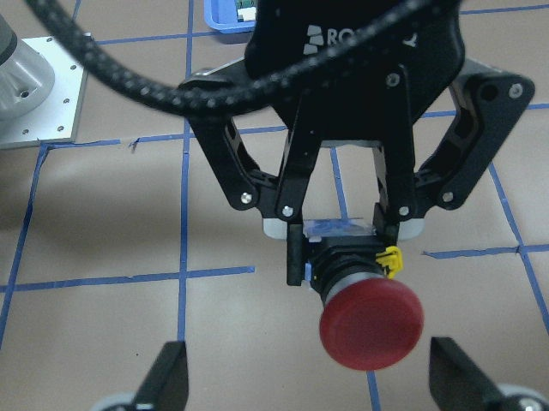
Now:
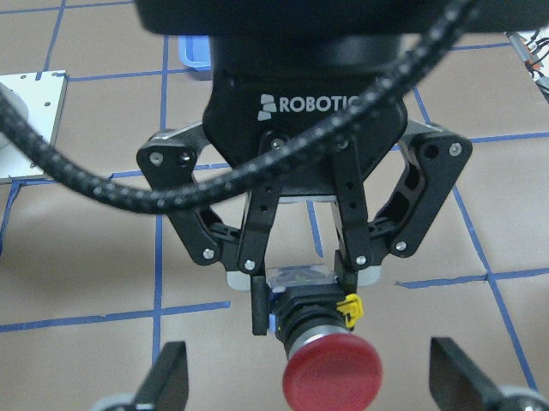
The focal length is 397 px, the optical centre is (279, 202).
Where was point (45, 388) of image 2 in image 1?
[75, 344]
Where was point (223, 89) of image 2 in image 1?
moved
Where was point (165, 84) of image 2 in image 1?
[190, 47]
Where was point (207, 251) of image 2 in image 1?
[244, 195]
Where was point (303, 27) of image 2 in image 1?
moved
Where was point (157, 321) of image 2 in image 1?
[183, 283]
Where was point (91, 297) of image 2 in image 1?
[118, 258]
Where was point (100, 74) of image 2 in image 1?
[125, 37]
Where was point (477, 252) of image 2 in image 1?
[509, 223]
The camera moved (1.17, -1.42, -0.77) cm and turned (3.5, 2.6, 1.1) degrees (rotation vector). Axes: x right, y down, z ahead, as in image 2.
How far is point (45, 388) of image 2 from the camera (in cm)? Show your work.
Match in image 1: (75, 344)
Lens distortion: small
With the camera's turn undone = (75, 344) rotated by (-3.5, -2.6, -1.1) degrees = (49, 380)
Shift in y = 380 − 388 = -8 px, too small to triangulate
Depth by eye ≈ 50.1 cm
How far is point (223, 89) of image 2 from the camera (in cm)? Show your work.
Match in image 1: it moved, so can't triangulate
Depth by eye ≈ 14.5 cm
